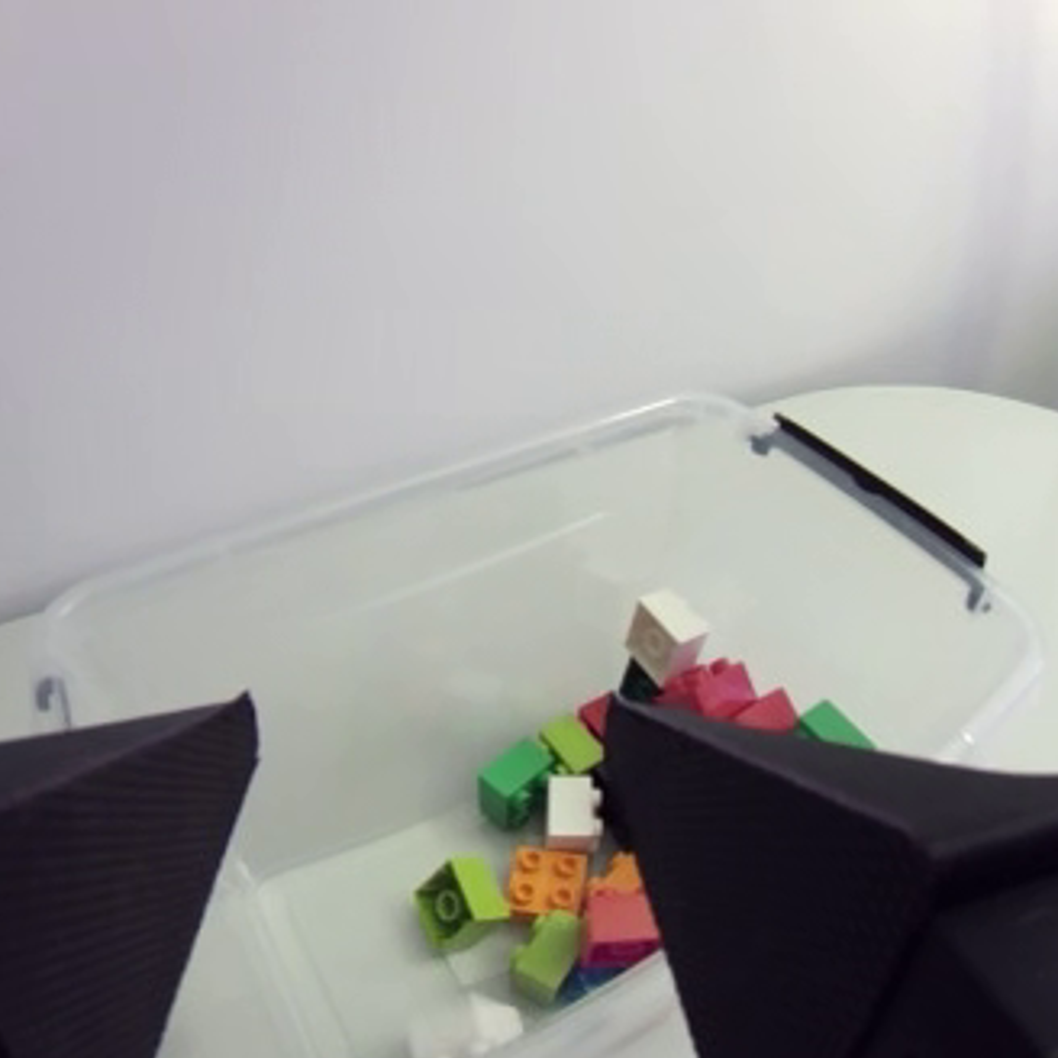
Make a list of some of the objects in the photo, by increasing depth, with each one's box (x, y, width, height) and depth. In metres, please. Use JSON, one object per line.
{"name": "red toy block", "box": [577, 890, 84, 78], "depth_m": 0.223}
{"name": "green toy block", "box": [510, 910, 71, 93], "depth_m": 0.241}
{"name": "green toy block", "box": [797, 700, 77, 48], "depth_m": 0.247}
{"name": "red toy block", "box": [732, 687, 68, 45], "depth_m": 0.266}
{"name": "green toy block", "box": [416, 855, 94, 97], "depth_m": 0.272}
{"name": "red toy block", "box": [658, 661, 100, 58], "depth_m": 0.285}
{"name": "white toy block", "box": [545, 774, 58, 78], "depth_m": 0.300}
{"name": "green toy block", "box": [477, 739, 75, 90], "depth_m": 0.311}
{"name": "white toy block", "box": [626, 590, 84, 94], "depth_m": 0.312}
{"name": "green toy block", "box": [539, 716, 64, 58], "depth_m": 0.328}

